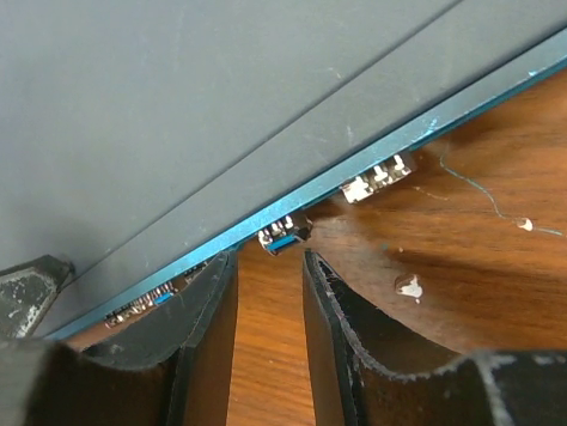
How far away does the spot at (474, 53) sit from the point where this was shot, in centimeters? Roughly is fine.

about 10 centimeters

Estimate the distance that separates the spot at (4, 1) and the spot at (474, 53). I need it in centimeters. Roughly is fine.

about 20 centimeters

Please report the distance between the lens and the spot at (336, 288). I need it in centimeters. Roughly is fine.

about 11 centimeters

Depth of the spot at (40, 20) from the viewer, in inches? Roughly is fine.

about 7 inches

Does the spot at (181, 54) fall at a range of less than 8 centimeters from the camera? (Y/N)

N

